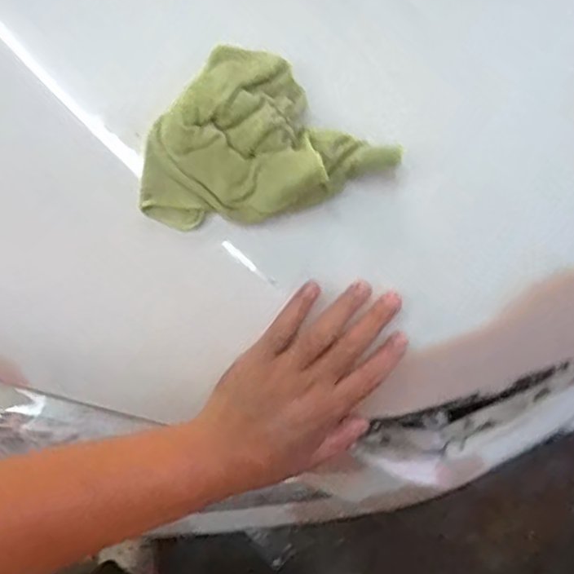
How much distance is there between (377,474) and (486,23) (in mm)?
420

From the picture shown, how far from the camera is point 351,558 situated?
135.0 cm

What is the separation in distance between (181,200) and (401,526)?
3.644 feet

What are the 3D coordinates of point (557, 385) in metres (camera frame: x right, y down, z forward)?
(0.317, 0.115, 0.760)

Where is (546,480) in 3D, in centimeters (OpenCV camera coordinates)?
(56.6, 42.2, 142.0)

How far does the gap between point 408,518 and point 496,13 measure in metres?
1.09

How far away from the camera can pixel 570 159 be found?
51.3cm

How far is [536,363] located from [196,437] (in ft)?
0.99

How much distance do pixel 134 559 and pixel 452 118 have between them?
1.09 m

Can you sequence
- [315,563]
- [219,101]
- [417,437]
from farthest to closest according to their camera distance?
[315,563] → [417,437] → [219,101]

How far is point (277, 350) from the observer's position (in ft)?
1.54

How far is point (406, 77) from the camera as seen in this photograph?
1.713 feet

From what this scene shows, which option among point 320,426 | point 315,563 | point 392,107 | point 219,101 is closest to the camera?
point 219,101

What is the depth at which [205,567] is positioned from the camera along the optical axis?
1.33 meters

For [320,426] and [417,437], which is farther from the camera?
[417,437]

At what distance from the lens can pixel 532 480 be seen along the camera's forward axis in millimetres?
1421

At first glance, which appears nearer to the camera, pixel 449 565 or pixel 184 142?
pixel 184 142

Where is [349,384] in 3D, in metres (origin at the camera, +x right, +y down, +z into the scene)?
(0.046, 0.071, 0.473)

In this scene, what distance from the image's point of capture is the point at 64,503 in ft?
1.23

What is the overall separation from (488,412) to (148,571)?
85.8cm

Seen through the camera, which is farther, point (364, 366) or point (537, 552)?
point (537, 552)

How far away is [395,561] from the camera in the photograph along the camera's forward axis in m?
1.35

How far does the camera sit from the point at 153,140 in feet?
1.44
